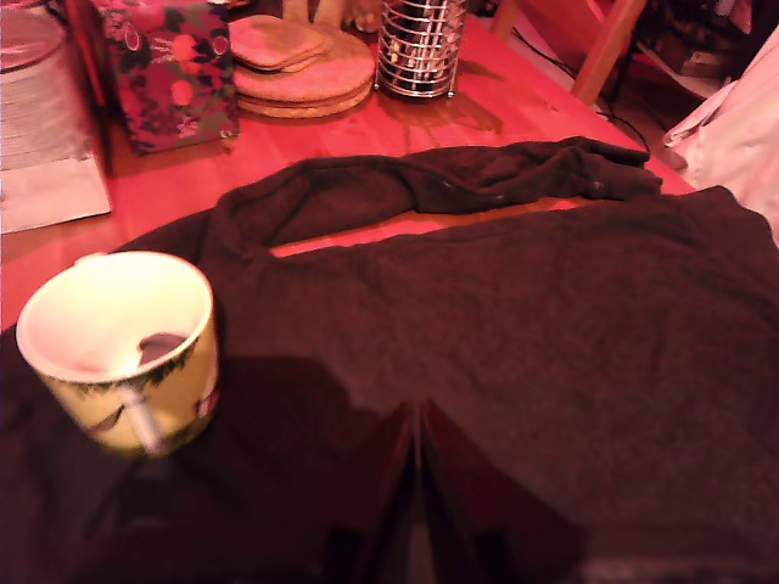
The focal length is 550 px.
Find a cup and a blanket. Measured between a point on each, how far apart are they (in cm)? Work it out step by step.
Cup: pixel (117, 348), depth: about 29.8 cm
Blanket: pixel (548, 341), depth: about 37.3 cm
Difference in the image plane: about 25.4 cm
Depth difference = 37.3 - 29.8 = 7.5 cm
Straight-line distance = sqrt(difference in the image plane^2 + depth difference^2) = sqrt(25.4^2 + 7.5^2) = 26.5 cm
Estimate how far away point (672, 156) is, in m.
0.681
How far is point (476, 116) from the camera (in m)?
0.598
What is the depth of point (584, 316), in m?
0.390
